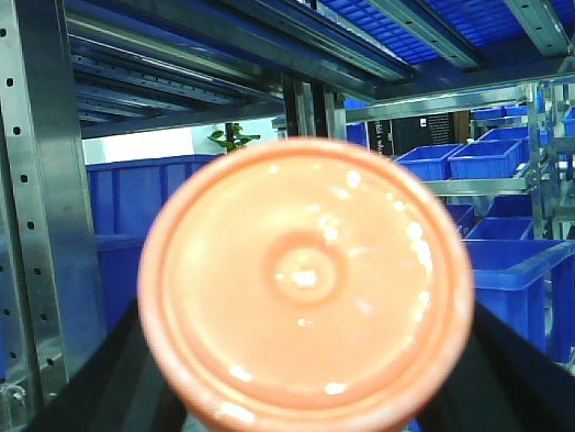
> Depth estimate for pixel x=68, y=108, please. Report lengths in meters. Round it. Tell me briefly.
Roughly 0.54 m.
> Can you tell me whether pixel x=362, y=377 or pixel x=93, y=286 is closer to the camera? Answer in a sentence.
Pixel x=362, y=377 is closest.
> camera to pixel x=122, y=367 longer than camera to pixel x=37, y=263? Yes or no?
No.
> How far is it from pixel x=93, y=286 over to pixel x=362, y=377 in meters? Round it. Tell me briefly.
roughly 0.54 m
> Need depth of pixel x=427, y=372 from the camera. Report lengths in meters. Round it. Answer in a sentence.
It's about 0.08 m away.
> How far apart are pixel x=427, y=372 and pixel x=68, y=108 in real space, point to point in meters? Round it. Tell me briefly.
About 0.53 m apart.
